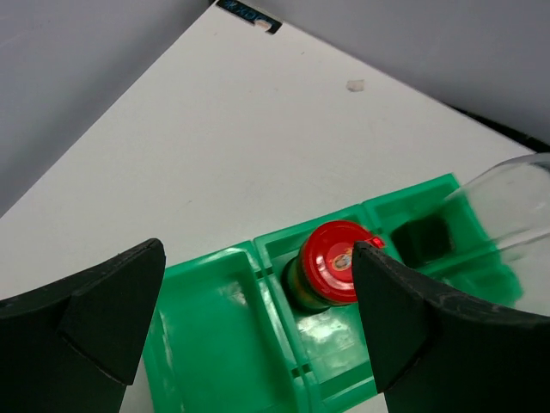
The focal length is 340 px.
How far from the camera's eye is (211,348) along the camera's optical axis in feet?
1.16

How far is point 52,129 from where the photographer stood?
0.42 m

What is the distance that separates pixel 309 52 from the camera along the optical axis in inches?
20.73

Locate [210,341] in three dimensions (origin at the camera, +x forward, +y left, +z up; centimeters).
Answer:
(35.5, 6.2, -13.8)

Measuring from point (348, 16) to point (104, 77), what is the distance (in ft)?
1.19

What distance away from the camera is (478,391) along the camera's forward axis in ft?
0.21

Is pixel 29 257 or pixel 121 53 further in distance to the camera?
pixel 121 53

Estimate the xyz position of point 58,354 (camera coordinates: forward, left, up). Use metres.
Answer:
(0.076, 0.048, -0.033)

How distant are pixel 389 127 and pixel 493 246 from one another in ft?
0.75

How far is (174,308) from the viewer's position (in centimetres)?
36.3

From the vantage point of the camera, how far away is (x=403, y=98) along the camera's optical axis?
0.51 metres

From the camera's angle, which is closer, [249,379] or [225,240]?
[249,379]

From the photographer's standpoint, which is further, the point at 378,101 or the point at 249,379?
the point at 378,101

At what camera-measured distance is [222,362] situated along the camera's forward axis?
1.142ft

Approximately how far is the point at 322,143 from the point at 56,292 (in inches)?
16.46

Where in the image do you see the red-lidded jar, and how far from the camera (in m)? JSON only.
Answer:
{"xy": [338, 262], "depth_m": 0.261}

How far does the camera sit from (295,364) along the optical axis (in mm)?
286

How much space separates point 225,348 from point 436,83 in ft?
1.63

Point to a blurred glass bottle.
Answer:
[516, 215]
